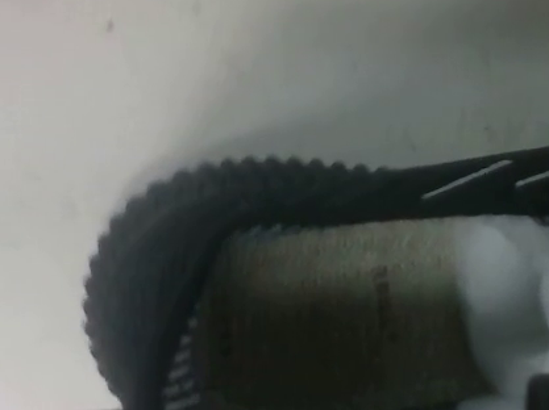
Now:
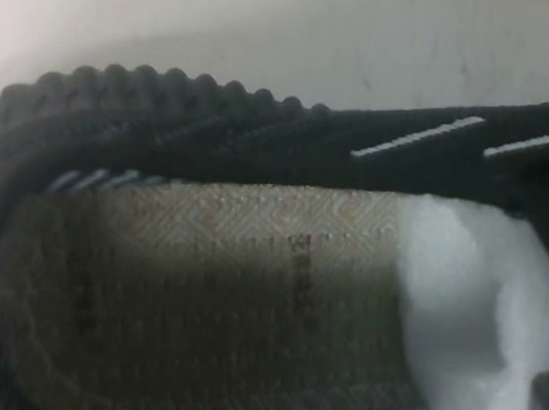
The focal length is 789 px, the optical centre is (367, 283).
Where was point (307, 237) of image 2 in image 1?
[384, 268]
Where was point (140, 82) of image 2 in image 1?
[248, 169]
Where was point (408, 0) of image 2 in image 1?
[438, 82]
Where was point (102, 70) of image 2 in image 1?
[218, 164]
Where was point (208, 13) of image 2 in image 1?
[289, 112]
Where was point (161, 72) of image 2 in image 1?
[260, 160]
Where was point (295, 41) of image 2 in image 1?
[356, 123]
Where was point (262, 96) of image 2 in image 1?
[338, 167]
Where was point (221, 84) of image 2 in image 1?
[306, 162]
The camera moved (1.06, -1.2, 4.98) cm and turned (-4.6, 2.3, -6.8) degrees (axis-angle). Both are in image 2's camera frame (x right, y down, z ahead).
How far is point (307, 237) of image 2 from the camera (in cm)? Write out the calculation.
Match in image 1: (384, 268)
Lens distortion: small
With the camera's turn undone = (384, 268) rotated by (4.6, -2.3, 6.8) degrees = (358, 205)
Parallax in x = 358 − 307 = 51 px
Pixels from centre = 358 − 367 = -9 px
Depth = (focal length × move right − pixels from centre × move ahead) ÷ parallax = (789 × 1.06 − (-9) × 4.98) ÷ 51 = (836.34 − (-44.82)) ÷ 51 = 881.16 ÷ 51 = 17.3 cm
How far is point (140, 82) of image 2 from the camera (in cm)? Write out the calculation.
Match in image 1: (248, 169)
Lens distortion: small
With the camera's turn undone = (248, 169) rotated by (4.6, -2.3, 6.8) degrees = (232, 87)
Parallax in x = 232 − 140 = 92 px
Pixels from centre = 232 − 367 = -135 px
Depth = (focal length × move right − pixels from centre × move ahead) ÷ parallax = (789 × 1.06 − (-135) × 4.98) ÷ 92 = (836.34 − (-672.3)) ÷ 92 = 1508.64 ÷ 92 = 16.4 cm
